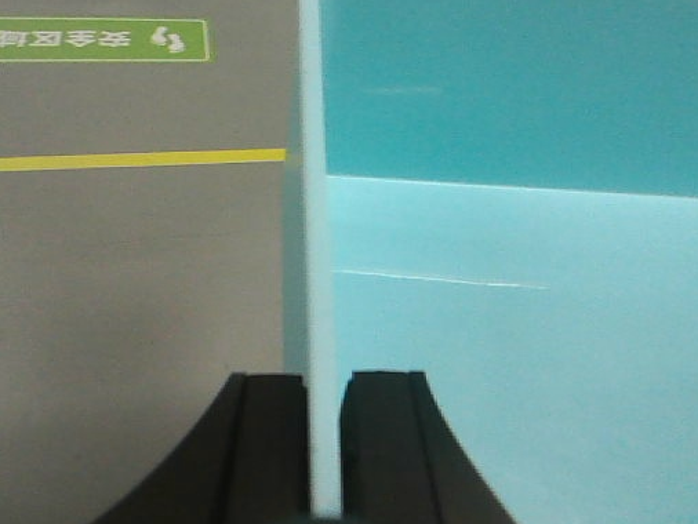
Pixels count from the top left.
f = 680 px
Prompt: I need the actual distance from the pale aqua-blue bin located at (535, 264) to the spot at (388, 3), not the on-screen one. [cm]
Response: 12.1

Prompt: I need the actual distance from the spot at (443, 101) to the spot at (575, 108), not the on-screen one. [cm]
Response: 4.7

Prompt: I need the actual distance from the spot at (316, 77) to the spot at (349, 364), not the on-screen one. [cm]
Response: 10.9

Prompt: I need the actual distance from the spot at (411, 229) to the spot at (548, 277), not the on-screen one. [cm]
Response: 5.3

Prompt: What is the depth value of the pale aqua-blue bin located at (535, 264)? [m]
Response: 0.263

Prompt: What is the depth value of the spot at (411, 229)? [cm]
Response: 27.0

